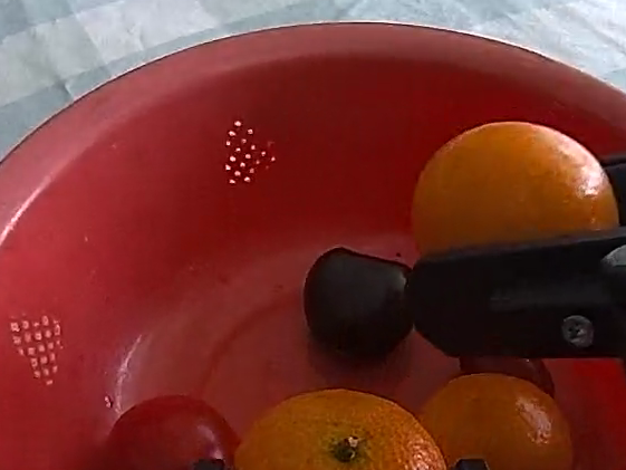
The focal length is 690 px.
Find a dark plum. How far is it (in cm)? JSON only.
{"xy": [356, 298], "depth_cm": 17.1}
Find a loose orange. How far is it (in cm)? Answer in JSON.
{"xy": [498, 433], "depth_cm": 13.5}
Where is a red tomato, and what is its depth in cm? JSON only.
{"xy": [165, 452], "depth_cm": 13.8}
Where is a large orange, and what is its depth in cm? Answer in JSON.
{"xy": [517, 193], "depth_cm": 11.9}
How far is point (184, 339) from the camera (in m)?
0.178
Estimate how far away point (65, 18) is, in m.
0.283
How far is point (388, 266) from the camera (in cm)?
17.5
